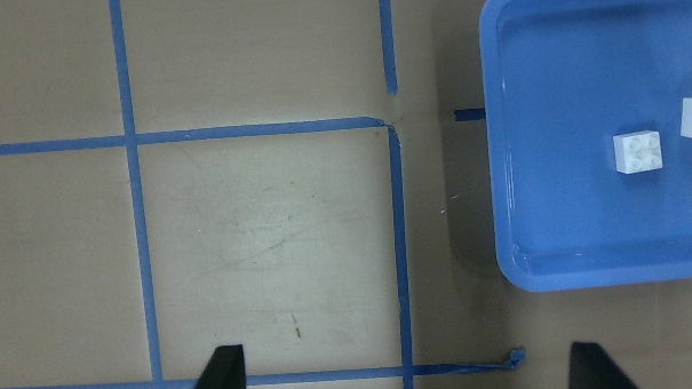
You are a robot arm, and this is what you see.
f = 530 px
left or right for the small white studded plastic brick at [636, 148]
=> Right
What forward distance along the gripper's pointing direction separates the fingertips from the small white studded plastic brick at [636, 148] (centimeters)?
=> Roughly 30.8 cm
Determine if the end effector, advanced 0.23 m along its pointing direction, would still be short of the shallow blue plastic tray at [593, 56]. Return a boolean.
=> True
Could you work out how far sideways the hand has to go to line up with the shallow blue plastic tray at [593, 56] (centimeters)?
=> Right by 18.5 cm
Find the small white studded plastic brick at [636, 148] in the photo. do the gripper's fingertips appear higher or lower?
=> Lower
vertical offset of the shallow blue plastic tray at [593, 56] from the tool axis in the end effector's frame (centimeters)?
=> Up by 11.2 cm
